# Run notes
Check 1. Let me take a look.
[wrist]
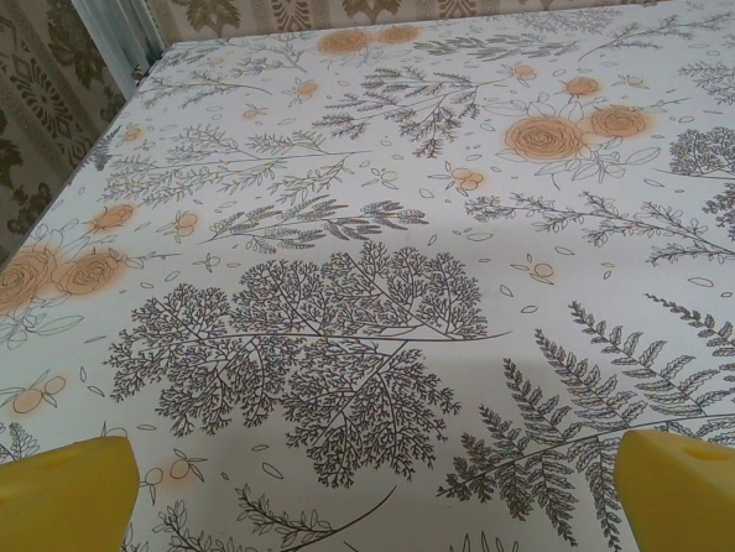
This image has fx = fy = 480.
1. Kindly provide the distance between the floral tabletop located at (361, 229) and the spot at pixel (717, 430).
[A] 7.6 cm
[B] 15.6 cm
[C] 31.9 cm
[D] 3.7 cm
[B]
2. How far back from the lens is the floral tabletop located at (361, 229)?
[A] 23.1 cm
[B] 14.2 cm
[A]
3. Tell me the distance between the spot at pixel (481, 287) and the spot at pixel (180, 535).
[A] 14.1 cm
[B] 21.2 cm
[A]
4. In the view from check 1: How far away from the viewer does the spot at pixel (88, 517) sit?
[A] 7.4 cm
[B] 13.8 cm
[A]
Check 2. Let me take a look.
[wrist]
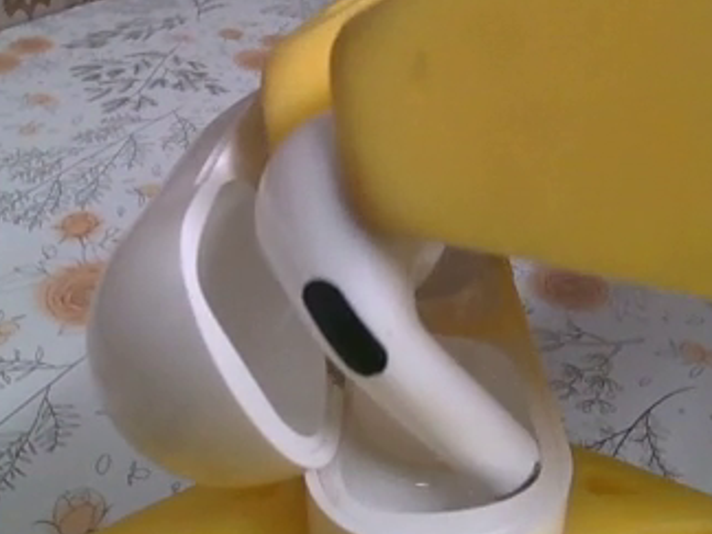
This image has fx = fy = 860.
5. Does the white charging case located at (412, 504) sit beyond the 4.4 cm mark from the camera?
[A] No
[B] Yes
[B]
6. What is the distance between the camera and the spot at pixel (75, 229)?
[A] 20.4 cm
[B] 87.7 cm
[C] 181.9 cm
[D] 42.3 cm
[D]
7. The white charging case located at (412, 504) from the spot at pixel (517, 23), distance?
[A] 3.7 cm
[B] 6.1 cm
[A]
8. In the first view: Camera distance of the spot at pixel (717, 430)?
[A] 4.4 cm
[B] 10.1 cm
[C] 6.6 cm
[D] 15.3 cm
[D]
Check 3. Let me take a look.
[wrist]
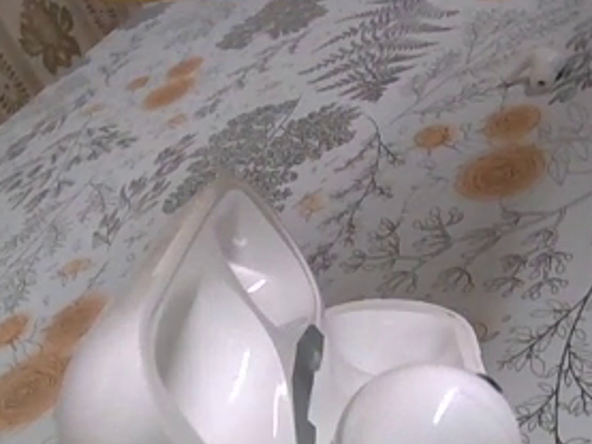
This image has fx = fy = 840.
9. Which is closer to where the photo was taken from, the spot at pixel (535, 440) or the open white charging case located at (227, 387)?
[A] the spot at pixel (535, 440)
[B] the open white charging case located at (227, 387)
[B]
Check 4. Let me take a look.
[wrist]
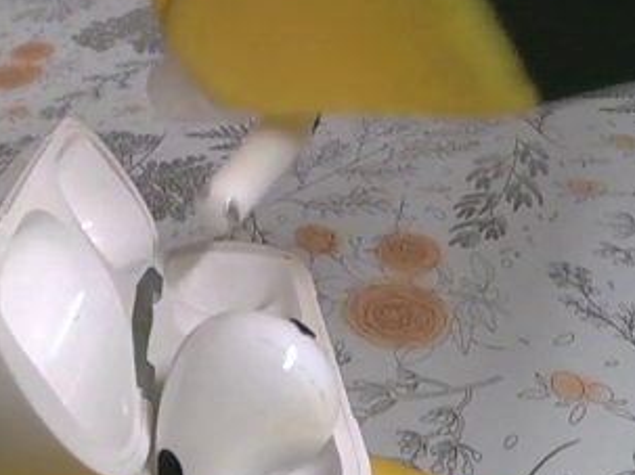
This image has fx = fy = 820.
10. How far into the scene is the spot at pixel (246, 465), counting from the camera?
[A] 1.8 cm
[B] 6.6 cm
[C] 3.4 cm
[B]
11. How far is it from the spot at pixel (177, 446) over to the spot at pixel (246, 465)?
0.6 cm
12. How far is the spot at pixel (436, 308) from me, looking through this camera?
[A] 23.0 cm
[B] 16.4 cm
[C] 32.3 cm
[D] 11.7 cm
[C]
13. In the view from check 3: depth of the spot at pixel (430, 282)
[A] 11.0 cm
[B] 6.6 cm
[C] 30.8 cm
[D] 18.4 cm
[C]
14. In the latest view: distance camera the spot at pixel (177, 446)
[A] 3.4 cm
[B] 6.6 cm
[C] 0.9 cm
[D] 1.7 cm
[B]
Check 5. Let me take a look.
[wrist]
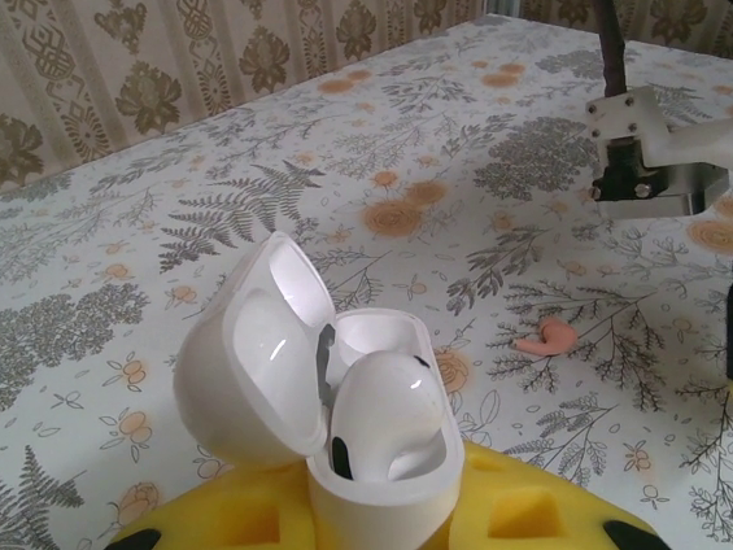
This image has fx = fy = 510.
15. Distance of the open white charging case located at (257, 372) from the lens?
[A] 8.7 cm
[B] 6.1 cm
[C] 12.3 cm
[B]
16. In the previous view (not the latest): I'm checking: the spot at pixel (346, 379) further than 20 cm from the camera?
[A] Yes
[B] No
[A]
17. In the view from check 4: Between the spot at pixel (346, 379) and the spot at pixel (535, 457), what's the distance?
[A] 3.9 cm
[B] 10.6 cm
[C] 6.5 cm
[C]
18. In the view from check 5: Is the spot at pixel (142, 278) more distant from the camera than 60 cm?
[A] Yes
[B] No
[B]
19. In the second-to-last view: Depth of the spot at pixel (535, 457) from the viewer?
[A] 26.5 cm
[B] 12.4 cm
[A]
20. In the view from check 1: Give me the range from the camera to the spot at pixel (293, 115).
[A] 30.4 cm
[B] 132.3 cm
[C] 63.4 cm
[A]
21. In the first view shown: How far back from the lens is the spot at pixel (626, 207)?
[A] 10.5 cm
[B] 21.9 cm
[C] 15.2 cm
[B]
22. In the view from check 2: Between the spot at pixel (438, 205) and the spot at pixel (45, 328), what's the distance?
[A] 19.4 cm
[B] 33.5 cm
[B]
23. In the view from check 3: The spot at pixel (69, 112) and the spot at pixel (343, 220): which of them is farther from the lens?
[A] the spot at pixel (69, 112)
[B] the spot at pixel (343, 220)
[A]
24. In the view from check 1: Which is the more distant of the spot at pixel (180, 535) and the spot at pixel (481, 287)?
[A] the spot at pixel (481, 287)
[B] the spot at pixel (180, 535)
[A]
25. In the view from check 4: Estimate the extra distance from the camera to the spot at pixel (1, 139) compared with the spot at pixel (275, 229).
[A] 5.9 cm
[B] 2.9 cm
[A]
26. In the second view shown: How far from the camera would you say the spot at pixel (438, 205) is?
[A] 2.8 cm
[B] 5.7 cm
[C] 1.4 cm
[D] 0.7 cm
[B]
